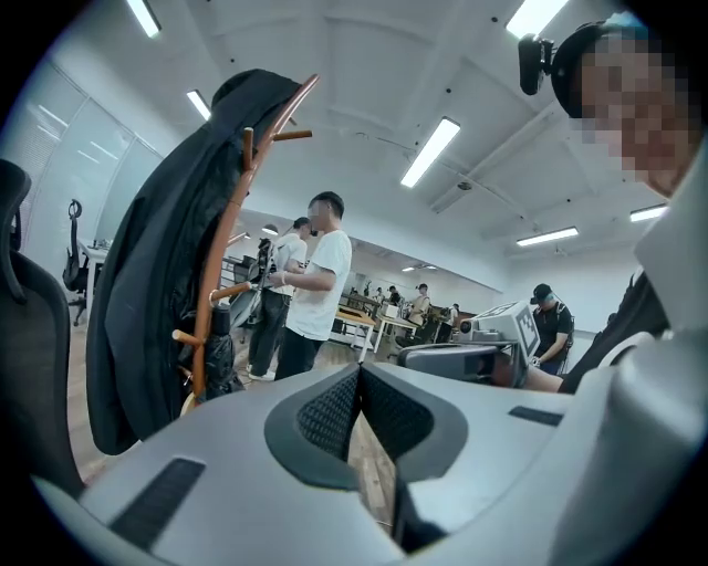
Operator: Taking the spot at pixel column 250, row 259 as the reference, how far behind it is the spot at pixel column 365, row 307 in depth, in centimetres? Answer in JSON.
Robot: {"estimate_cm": 124}
Operator: Camera distance of the spot at pixel column 219, row 270, in centimetres? Answer in JSON.
Robot: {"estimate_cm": 30}
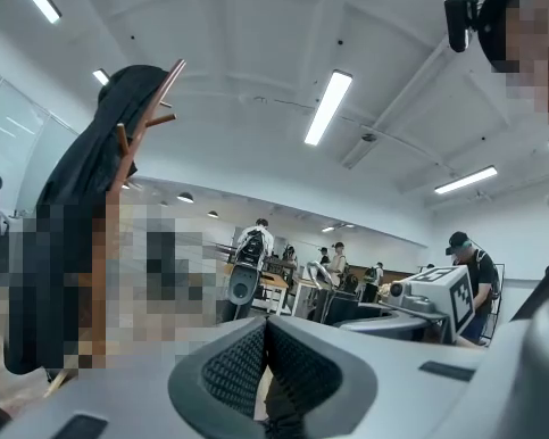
Operator: Taking the spot at pixel column 243, row 348 as the reference, how far behind it is the spot at pixel column 346, row 151 in depth, in centimetres? Answer in JSON.
Robot: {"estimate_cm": 347}
Operator: Camera distance of the spot at pixel column 385, row 154, in centimetres? Answer in JSON.
Robot: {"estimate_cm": 319}
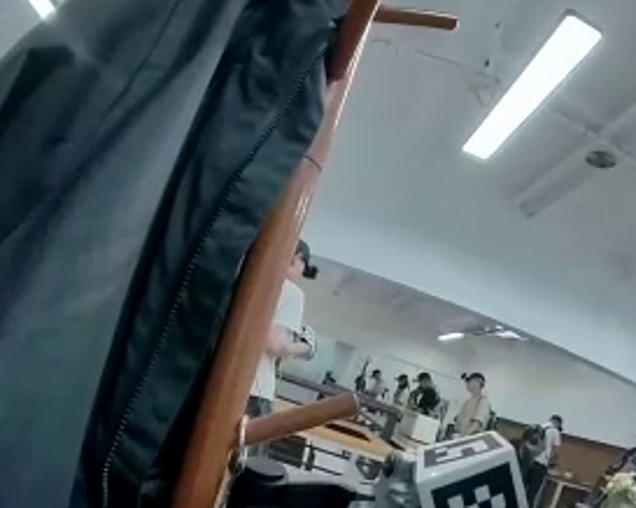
Operator: Camera distance of the spot at pixel column 22, row 350, in centimetres? Answer in JSON.
Robot: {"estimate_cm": 7}
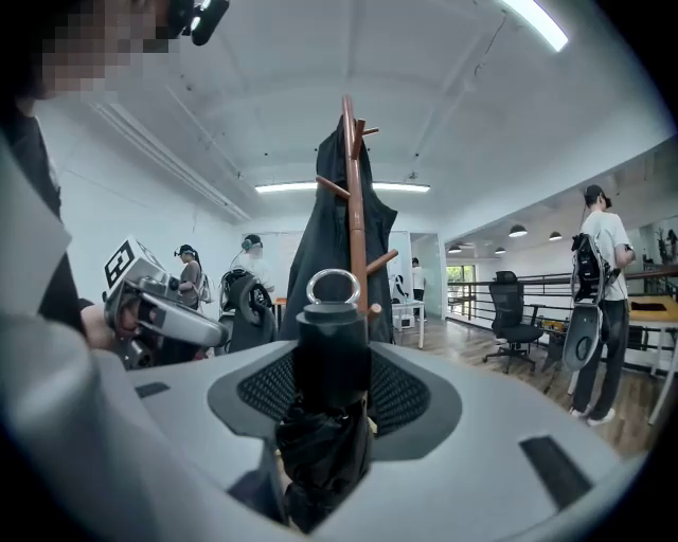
Operator: Camera distance of the spot at pixel column 248, row 229, in centimetres? Answer in JSON.
Robot: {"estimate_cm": 390}
